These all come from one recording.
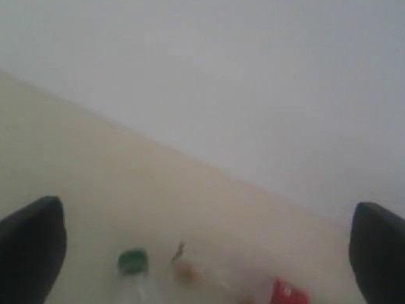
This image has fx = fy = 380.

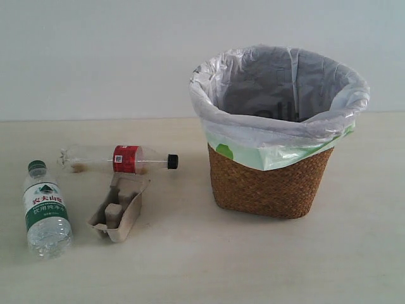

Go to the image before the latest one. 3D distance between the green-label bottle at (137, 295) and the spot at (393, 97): 15 inches.
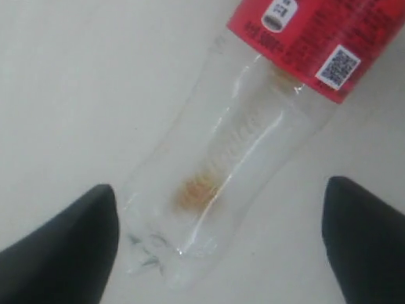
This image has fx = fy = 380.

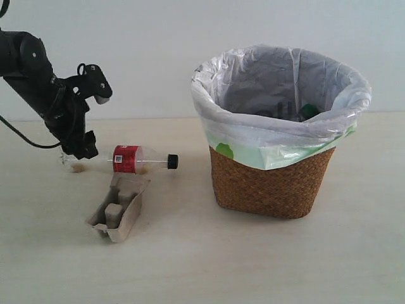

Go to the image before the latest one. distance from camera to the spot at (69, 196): 11 inches.
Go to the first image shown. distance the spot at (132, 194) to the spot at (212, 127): 6 inches.
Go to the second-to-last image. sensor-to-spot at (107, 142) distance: 10 inches.
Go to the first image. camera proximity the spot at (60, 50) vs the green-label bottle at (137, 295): The green-label bottle at (137, 295).
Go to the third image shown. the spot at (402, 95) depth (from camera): 7 inches.
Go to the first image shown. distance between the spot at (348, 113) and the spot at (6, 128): 18 inches.
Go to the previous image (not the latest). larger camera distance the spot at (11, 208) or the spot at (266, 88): The spot at (11, 208).
